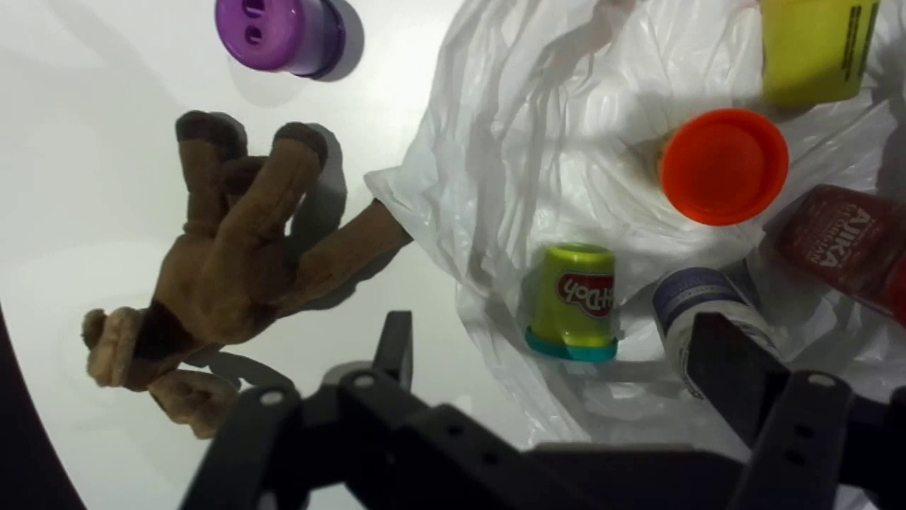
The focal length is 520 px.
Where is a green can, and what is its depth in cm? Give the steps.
Position in the image: (568, 333)
Edge pixels: (536, 298), (612, 305)
Apparent size = sqrt((612 - 536)**2 + (305 - 298)**2) = 76 px
True size ~ 4.0 cm
Distance = focal length * true size / apparent size = 520 * 4.0 / 76 = 27.4 cm
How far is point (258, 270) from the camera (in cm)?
25.8
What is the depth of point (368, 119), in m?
0.305
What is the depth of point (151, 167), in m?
0.339
